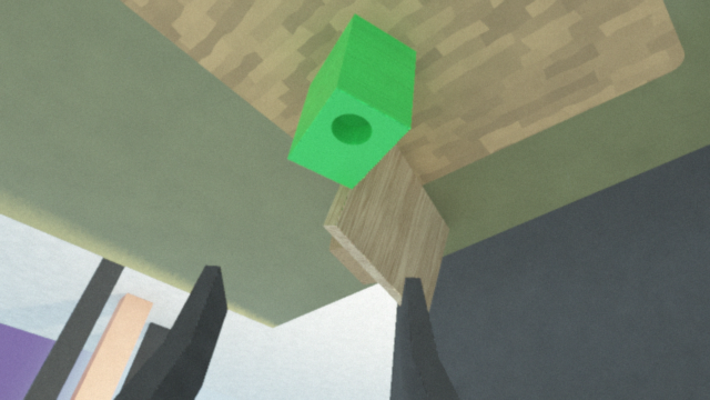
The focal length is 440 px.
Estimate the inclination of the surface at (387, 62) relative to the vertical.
0 degrees
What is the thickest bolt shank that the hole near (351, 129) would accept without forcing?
24 mm
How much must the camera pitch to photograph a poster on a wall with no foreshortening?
38 degrees
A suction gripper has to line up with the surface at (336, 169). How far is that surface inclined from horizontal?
0 degrees
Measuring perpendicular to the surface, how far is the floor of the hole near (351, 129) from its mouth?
16 mm
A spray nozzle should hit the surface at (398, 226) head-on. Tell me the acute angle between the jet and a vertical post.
77 degrees
